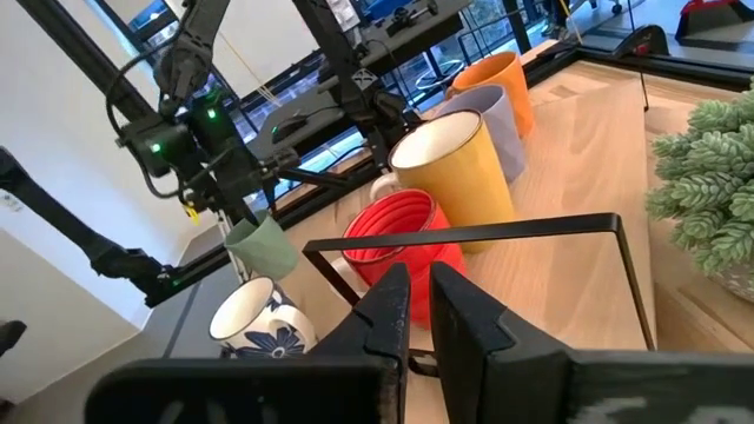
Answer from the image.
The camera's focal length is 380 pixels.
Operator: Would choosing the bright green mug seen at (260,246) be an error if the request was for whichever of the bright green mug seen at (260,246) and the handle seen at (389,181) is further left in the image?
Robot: no
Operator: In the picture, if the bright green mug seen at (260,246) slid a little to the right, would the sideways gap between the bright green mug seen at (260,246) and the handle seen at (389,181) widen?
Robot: no
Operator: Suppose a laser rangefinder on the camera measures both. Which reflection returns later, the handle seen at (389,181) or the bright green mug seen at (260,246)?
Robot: the bright green mug
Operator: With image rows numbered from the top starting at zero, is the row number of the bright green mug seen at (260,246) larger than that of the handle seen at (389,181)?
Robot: yes
